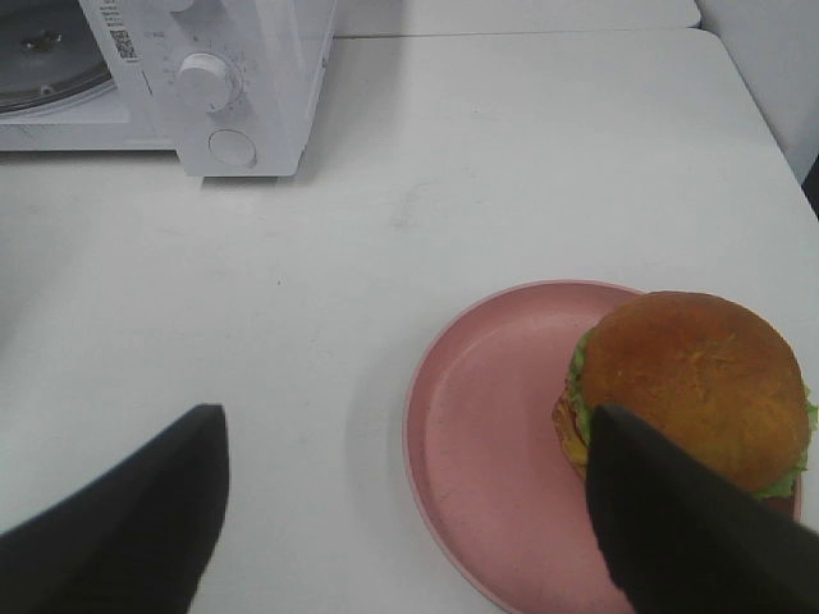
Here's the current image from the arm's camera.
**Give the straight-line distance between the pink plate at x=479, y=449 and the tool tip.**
About 260 millimetres from the pink plate at x=479, y=449.

